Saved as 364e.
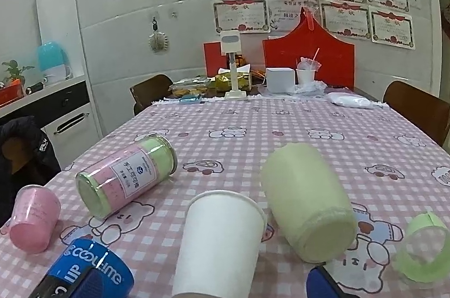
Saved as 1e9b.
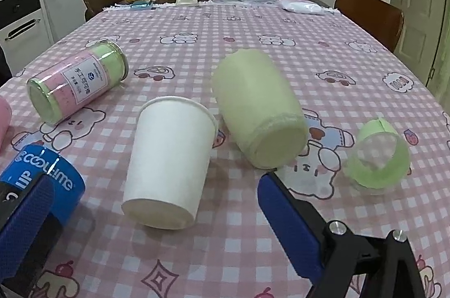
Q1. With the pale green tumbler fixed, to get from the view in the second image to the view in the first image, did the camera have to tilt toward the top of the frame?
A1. Yes

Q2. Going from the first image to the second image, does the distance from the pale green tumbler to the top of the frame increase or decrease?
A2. Decrease

